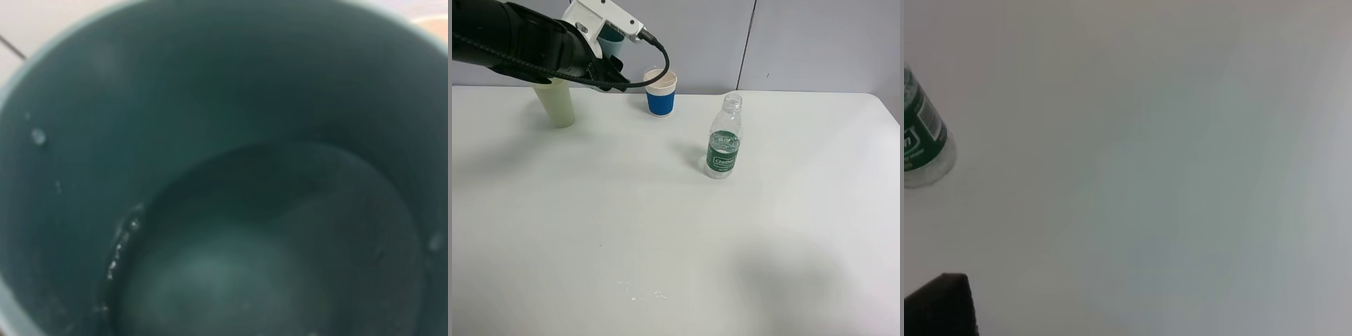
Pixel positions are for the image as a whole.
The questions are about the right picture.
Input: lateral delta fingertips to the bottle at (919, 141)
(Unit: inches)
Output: left 7.7 in
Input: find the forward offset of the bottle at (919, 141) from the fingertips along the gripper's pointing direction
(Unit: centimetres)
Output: roughly 27.3 cm
